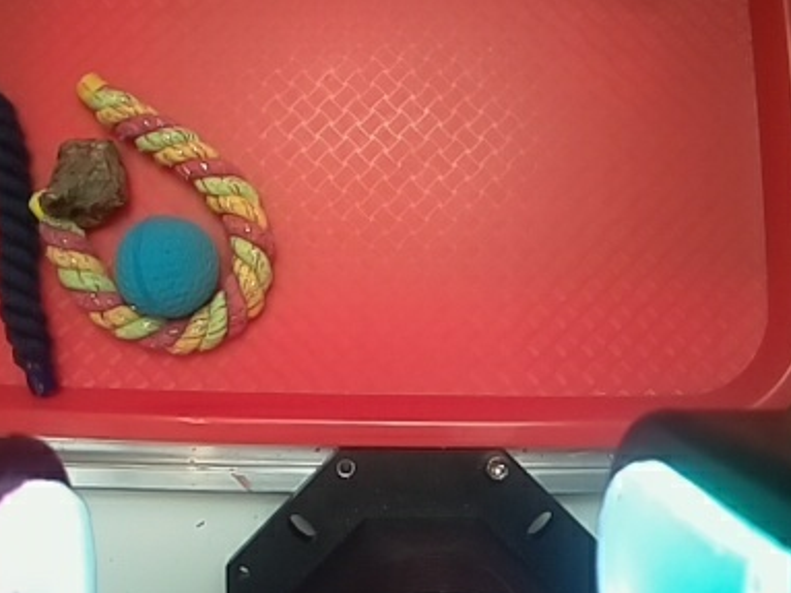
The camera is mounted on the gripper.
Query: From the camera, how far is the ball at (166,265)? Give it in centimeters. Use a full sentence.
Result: The ball at (166,265) appears at a camera distance of 26.6 cm.
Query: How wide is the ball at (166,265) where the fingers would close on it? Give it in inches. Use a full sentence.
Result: The estimated width of the ball at (166,265) is 1.6 in.
